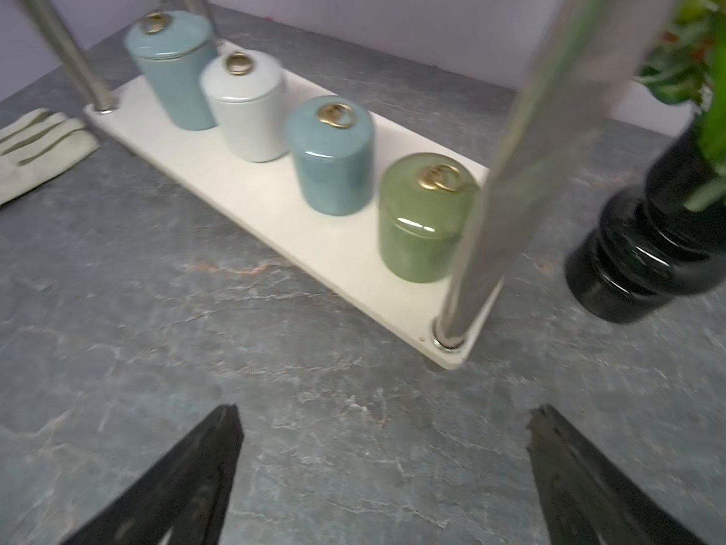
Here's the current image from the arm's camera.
What lateral offset do the fingertips have to make up to be aligned with the glossy green ceramic canister @ <429, 188> in cm?
=> From here, 3.4 centimetres to the right.
How far is the blue-grey canister @ <169, 41> laterally from where the fingertips are in cm?
=> That's 20.4 centimetres to the left.
In the image, to point at the blue-grey canister @ <169, 41>, up or down for the end effector?
=> Up, in the image.
In the wrist image, what vertical offset does the glossy green ceramic canister @ <429, 188> have from the end effector's pointing axis in cm?
=> Approximately 0.8 centimetres up.
